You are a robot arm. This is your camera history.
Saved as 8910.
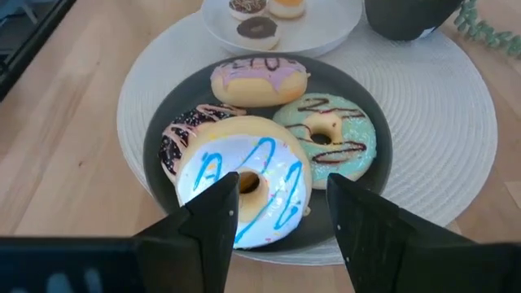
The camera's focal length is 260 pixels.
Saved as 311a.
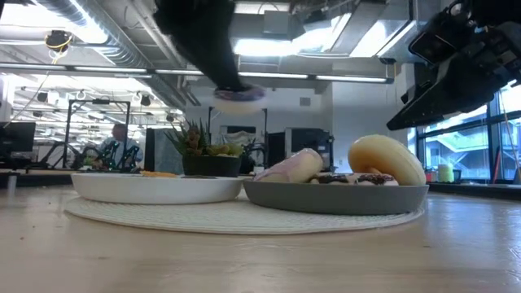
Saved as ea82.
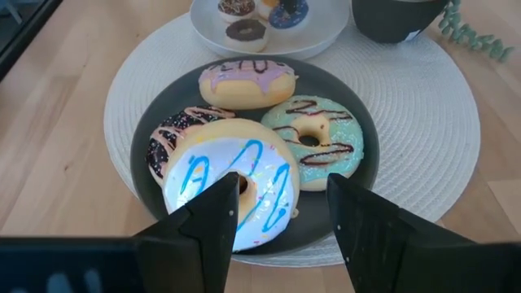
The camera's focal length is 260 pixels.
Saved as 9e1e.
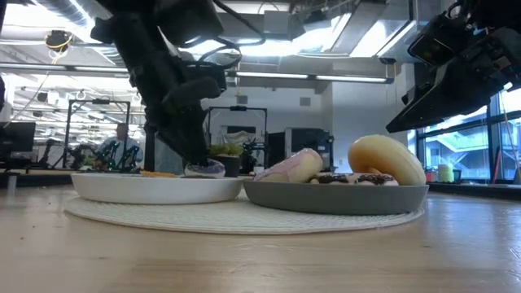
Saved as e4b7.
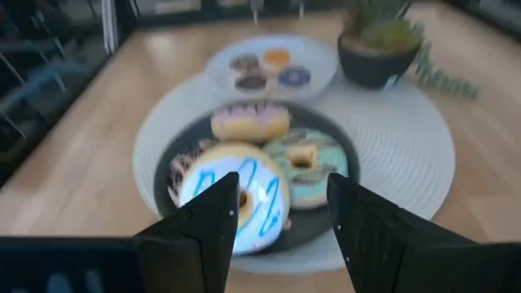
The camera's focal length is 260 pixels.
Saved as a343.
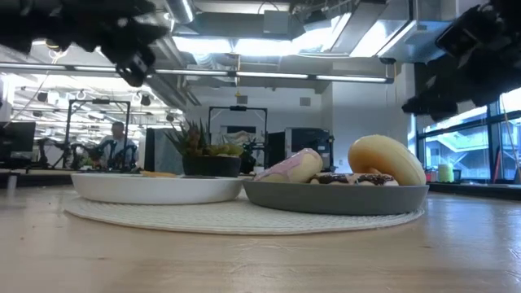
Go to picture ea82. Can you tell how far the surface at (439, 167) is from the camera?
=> Around 21.3 centimetres.
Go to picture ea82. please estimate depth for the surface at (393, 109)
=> It's roughly 24.9 centimetres from the lens.
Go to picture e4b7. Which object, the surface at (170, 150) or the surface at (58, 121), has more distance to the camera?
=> The surface at (58, 121), it's more distant.
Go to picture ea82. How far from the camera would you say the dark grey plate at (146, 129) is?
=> 22.2 centimetres, roughly.
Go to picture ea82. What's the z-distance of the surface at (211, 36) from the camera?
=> 30.1 centimetres or so.
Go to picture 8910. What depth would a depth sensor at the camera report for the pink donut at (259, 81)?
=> Roughly 20.2 centimetres from the viewpoint.
